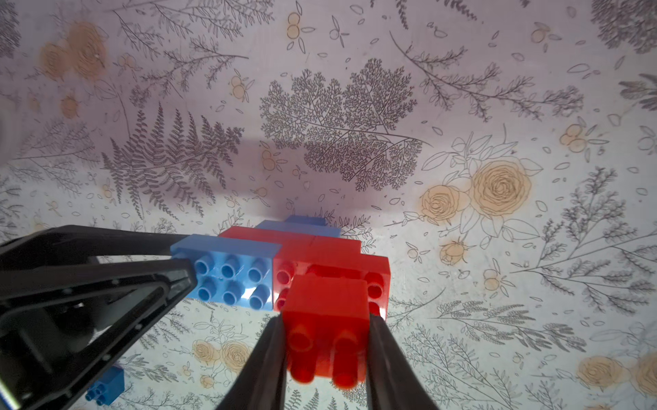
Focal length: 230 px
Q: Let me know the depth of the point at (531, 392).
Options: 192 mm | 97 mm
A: 192 mm
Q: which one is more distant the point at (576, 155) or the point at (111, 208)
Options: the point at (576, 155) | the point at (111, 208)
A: the point at (111, 208)
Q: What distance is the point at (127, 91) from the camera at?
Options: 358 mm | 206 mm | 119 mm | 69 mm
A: 206 mm
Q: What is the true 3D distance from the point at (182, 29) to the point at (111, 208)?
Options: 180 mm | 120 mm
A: 180 mm
